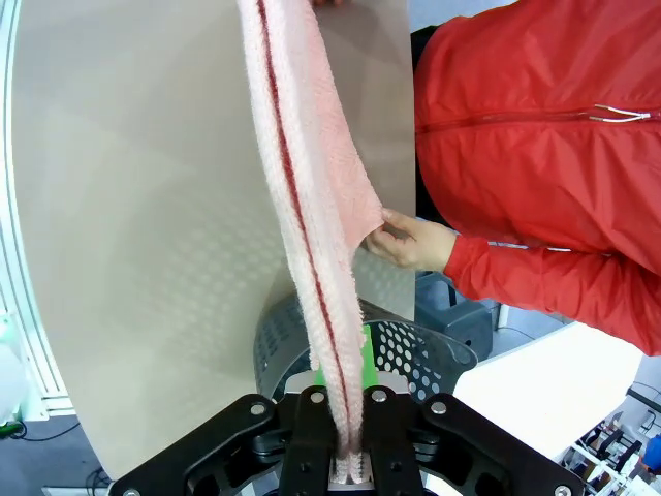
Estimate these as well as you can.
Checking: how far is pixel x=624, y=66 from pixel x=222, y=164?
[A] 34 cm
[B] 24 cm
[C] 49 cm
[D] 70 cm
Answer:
[C] 49 cm
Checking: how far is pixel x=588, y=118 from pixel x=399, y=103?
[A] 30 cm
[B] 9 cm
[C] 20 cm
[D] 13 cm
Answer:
[A] 30 cm
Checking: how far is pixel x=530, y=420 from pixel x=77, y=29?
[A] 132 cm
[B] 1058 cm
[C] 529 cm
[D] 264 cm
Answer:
[A] 132 cm
